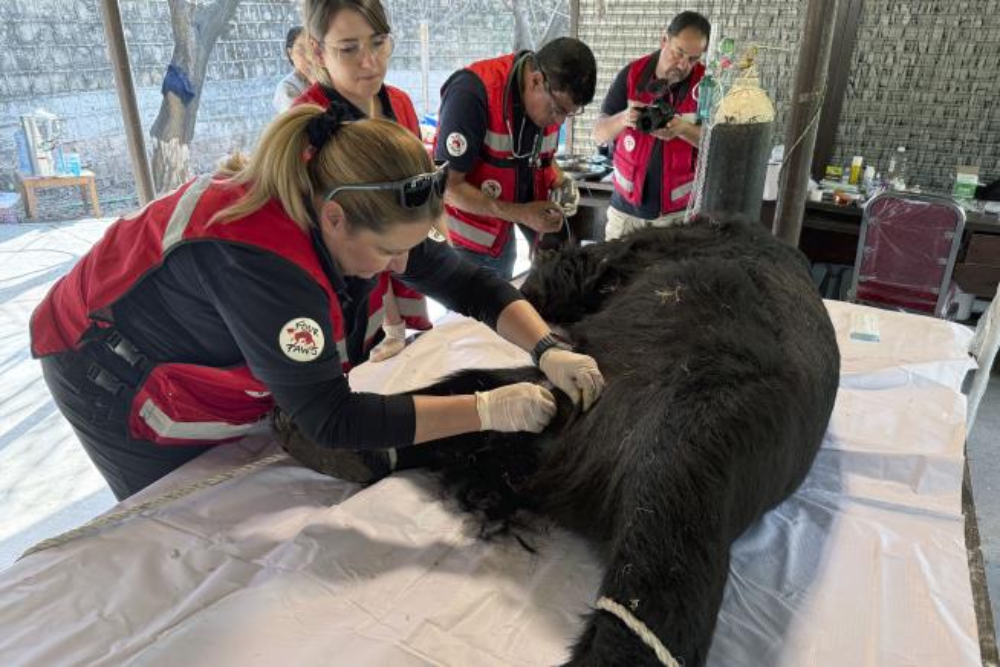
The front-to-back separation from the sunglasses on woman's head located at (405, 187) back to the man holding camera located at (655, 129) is one hundred forty-three centimetres.
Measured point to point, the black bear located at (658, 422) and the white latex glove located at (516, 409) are twenty-seven centimetres apart.
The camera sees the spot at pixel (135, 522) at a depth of one hundred fifty centimetres.
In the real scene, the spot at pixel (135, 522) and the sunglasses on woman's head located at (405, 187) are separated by seventy-six centimetres, point to point.
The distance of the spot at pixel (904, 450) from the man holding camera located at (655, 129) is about one hundred forty centimetres.
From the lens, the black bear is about one hundred thirty-seven centimetres away.
